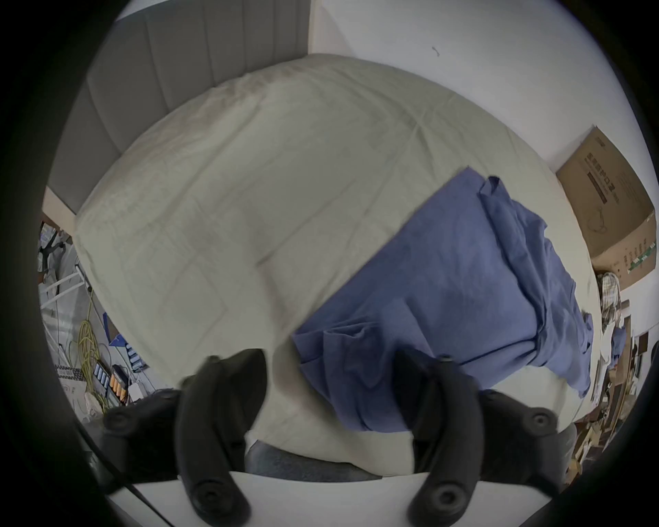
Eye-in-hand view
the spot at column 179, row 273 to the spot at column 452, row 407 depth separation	8.4 cm
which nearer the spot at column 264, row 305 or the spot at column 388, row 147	the spot at column 264, row 305
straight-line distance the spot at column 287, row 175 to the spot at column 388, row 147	14.0 cm
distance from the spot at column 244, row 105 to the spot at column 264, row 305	34.9 cm
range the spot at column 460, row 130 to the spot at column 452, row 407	48.1 cm
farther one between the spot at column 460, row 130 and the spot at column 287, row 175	the spot at column 460, row 130
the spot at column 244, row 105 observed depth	24.9 cm
